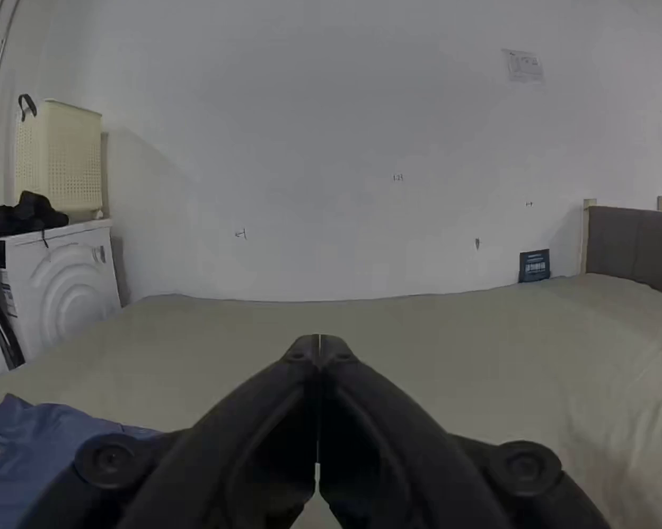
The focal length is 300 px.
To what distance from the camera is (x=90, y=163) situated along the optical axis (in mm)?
982

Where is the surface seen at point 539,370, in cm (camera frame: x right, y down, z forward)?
(46.9, 26.1, 56.2)

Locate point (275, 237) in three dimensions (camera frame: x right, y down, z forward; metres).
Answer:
(-0.221, -0.106, 1.187)

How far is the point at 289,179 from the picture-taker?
1.133 meters

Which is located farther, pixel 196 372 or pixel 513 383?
pixel 196 372

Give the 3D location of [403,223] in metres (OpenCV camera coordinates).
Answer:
(0.286, -0.158, 1.159)

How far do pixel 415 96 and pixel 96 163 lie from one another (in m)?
1.425

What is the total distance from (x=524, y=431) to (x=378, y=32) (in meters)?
1.380

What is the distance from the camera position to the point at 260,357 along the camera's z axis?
0.742 m

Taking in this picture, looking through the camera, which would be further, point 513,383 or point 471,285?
point 471,285

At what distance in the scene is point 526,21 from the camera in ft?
2.970

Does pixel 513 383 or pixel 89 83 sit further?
pixel 89 83

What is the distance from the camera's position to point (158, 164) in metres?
1.132

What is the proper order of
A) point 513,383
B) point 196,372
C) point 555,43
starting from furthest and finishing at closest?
1. point 555,43
2. point 196,372
3. point 513,383

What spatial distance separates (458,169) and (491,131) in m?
0.234

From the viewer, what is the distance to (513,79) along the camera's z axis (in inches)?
39.17

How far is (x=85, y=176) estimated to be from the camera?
37.67 inches

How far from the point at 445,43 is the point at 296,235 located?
1045 millimetres

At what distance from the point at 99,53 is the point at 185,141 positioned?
0.852 metres

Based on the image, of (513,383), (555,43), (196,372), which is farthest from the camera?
(555,43)

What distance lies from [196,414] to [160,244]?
0.949 metres

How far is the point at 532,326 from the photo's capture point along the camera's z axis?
759mm

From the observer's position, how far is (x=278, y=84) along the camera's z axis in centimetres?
104.4
